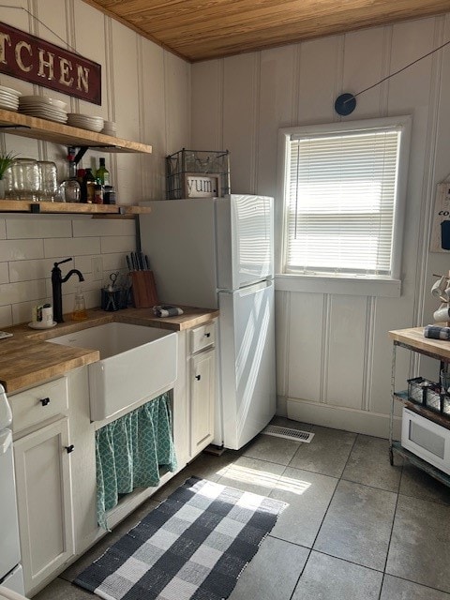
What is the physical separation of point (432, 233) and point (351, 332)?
823mm

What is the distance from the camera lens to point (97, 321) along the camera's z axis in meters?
2.51

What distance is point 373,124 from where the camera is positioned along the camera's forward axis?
2.88 m

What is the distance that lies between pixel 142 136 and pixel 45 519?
229 cm

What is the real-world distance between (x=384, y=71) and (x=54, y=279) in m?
2.33

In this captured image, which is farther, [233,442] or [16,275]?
[233,442]

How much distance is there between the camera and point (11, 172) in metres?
2.10

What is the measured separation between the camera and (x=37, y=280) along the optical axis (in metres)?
2.40

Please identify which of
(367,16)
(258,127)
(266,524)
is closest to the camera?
(266,524)

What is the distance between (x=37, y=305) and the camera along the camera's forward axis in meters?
2.41

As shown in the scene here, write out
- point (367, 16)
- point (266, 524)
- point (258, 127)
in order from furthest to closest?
point (258, 127) > point (367, 16) > point (266, 524)

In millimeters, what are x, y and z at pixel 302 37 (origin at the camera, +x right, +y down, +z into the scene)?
(501, -1705, 2982)

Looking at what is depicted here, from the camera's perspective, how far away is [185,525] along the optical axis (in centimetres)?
225

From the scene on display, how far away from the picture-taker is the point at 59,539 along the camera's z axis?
72.2 inches

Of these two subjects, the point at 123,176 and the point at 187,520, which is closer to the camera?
the point at 187,520

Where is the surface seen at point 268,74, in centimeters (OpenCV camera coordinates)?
(30, -155, 317)

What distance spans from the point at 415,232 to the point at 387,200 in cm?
28

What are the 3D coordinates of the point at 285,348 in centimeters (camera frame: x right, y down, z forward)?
(45, 36, 340)

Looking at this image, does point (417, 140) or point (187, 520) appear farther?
point (417, 140)

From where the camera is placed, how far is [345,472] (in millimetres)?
2752

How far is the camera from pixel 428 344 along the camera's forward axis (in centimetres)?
240

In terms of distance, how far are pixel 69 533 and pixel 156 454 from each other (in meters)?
0.58

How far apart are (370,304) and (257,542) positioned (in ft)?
5.44
